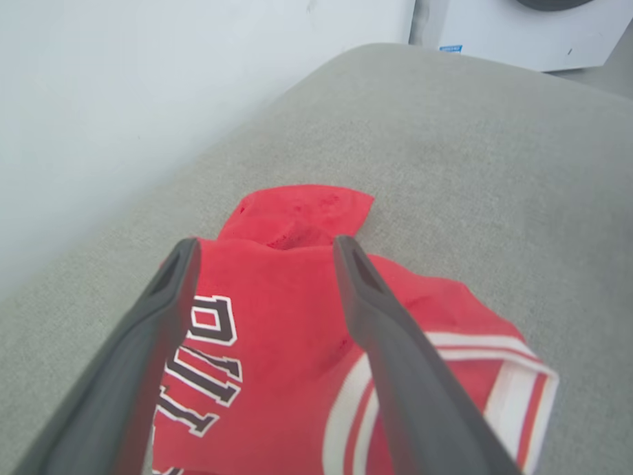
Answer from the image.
### Tell me how far into the scene the shirt at pixel (270, 331) sits, measured from the camera.
~18 cm

### Range to the spot at pixel (207, 168)?
~38 cm

### More than 60 cm between the camera and the spot at pixel (140, 63)? Yes or no?
No

### What's the depth to the spot at pixel (302, 75)?
~72 cm

### How far would I have to move to get from the spot at pixel (207, 168) to the shirt at pixel (270, 331) in a straight line?
~26 cm

### Is the spot at pixel (237, 242) less than 30 cm out from the lens? Yes or no?
Yes

